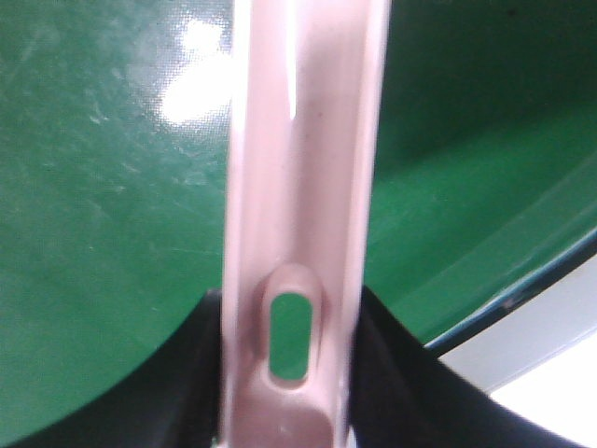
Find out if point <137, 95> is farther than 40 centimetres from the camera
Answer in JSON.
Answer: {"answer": false}
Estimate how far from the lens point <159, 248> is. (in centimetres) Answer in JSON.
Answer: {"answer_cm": 22.4}
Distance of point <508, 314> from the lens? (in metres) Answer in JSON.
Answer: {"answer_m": 0.208}
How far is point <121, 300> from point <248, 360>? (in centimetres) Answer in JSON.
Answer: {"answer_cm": 18.3}
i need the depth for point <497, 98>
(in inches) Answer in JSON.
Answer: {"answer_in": 6.7}
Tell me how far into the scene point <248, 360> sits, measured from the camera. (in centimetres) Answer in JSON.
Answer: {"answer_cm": 8.1}
